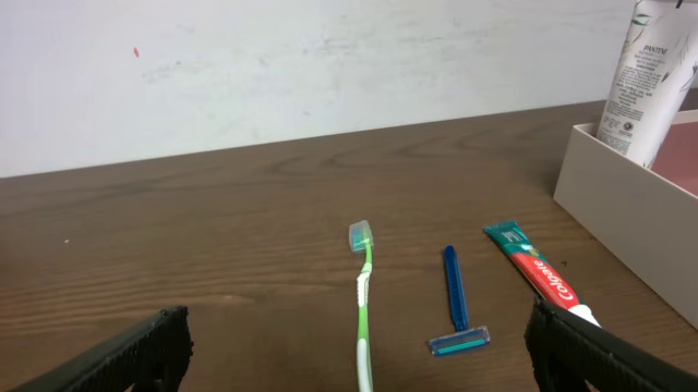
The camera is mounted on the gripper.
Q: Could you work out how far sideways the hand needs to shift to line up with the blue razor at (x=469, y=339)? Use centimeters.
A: right: 9.0
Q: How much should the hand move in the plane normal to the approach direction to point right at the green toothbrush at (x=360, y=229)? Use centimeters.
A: right: 1.0; down: 12.4
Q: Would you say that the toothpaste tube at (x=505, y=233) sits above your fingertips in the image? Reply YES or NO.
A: YES
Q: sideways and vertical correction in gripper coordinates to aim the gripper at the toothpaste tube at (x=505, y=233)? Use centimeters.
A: right: 15.3; down: 11.5
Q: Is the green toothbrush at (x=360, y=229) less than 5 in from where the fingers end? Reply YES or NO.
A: NO
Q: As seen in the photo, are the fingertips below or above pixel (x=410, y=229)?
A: below
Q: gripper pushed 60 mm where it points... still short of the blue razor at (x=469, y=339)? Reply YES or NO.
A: YES
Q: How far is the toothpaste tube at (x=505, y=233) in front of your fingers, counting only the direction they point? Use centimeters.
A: 22.9
